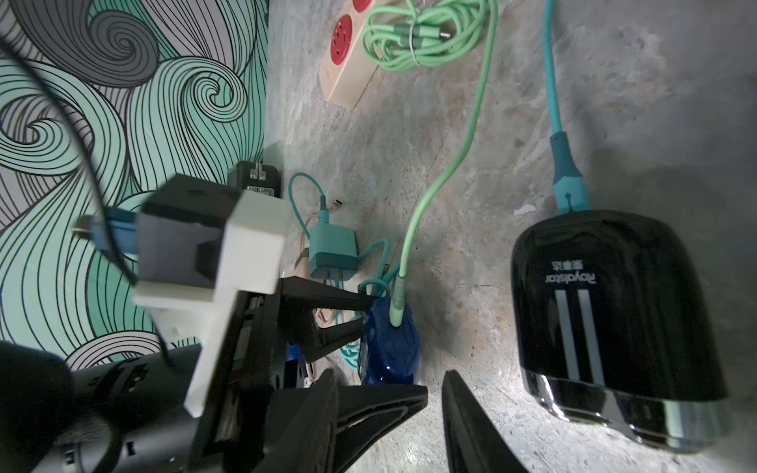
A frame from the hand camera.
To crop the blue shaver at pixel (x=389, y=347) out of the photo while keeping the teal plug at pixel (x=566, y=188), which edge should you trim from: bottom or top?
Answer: bottom
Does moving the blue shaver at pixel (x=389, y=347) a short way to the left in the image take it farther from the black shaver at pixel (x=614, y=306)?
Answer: yes
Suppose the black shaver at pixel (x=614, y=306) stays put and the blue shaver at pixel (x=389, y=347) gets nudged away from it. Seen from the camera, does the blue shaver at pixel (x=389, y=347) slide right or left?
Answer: left
